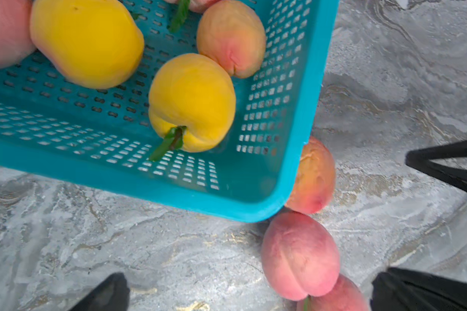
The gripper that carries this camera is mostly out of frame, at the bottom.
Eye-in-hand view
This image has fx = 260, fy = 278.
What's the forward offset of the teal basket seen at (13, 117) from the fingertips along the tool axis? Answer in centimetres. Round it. Roughly 12 cm ahead of the tips.
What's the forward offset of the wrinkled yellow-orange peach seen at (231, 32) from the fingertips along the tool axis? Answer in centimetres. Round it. Roughly 17 cm ahead of the tips.
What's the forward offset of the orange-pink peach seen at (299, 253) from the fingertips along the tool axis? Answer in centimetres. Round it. Roughly 10 cm ahead of the tips.
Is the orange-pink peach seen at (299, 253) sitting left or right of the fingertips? right
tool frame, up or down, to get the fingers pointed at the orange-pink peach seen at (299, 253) In the gripper frame, the vertical direction toward the orange-pink peach seen at (299, 253) is down.
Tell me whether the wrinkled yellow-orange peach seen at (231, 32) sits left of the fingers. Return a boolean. true
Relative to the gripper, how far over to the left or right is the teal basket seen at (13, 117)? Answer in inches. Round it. 7 in left.
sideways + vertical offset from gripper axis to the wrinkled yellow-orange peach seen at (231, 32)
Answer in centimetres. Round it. It's 2 cm left and 7 cm up in the gripper's frame.
